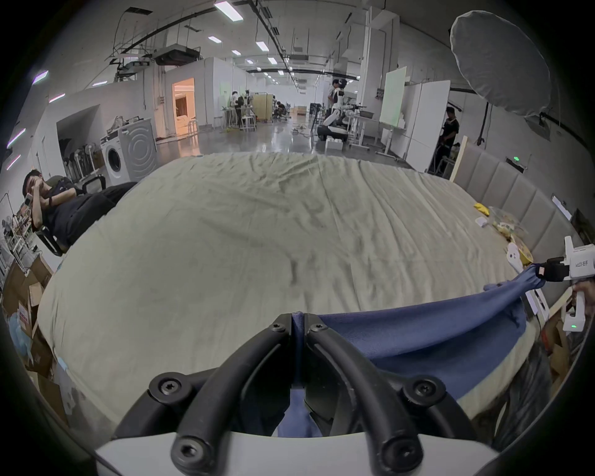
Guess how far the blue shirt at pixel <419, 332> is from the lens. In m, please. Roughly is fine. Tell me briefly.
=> The distance from the camera to the blue shirt at pixel <419, 332> is 0.1 meters.
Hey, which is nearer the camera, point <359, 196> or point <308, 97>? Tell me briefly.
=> Between point <359, 196> and point <308, 97>, the one more in the foreground is point <359, 196>.
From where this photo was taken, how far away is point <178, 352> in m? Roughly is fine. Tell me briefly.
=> Point <178, 352> lies at roughly 0.2 meters from the camera.
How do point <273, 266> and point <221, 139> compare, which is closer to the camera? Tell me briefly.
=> In the comparison between point <273, 266> and point <221, 139>, the closer to the camera is point <273, 266>.
